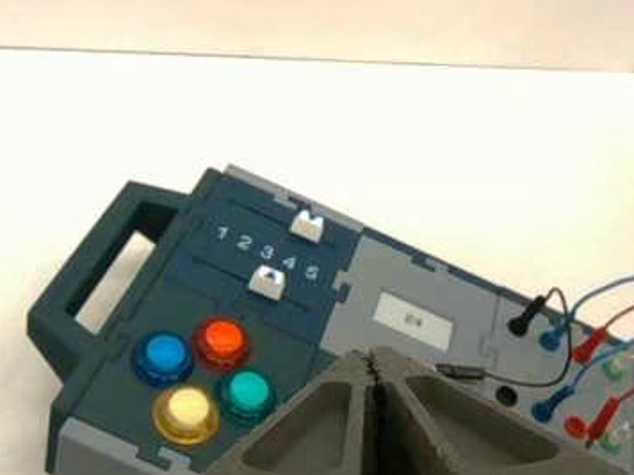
1. Find the depth of the teal button at (248,390). Use a full sentence.
Relative to the camera, the teal button at (248,390) sits at a depth of 39.7 cm.
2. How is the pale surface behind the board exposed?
Very bright, almost washed out
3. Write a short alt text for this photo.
A robot gripper reaches over a dark task board with coloured buttons, sliders and plugged-in cables.
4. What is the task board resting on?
A white surface
